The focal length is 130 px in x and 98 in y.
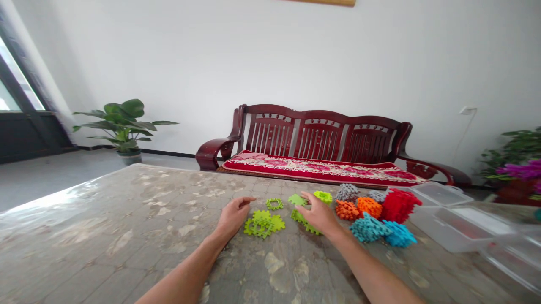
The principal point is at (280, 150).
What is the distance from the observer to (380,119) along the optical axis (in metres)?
1.353

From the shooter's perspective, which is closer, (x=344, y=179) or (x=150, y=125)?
(x=344, y=179)

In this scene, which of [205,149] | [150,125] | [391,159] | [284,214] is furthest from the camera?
[391,159]

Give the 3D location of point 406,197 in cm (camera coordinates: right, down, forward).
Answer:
(35.6, 17.7, 37.5)

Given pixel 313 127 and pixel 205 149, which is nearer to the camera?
pixel 205 149

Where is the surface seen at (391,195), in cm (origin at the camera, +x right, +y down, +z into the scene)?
(33.3, 18.3, 40.1)

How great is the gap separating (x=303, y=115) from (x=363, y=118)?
0.604 m

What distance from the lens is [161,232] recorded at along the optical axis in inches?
12.67

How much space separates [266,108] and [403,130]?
1.357 meters

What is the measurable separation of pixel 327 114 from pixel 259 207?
126.7 centimetres

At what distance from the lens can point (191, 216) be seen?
14.64 inches

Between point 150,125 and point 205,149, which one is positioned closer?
point 205,149

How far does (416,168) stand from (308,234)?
54.74 inches

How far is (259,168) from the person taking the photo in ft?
3.106

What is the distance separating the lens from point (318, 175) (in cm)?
93.1

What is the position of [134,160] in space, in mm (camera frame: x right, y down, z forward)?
(-1646, 148, 1490)

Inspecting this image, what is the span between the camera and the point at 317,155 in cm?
139.8

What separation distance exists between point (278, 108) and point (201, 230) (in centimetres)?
124.1

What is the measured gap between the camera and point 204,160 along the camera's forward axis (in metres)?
0.852

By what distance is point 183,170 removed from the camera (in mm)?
627

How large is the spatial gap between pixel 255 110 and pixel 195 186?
3.467ft

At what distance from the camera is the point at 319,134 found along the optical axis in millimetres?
1360

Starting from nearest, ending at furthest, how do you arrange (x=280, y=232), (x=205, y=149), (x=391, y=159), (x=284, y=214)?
(x=280, y=232)
(x=284, y=214)
(x=205, y=149)
(x=391, y=159)
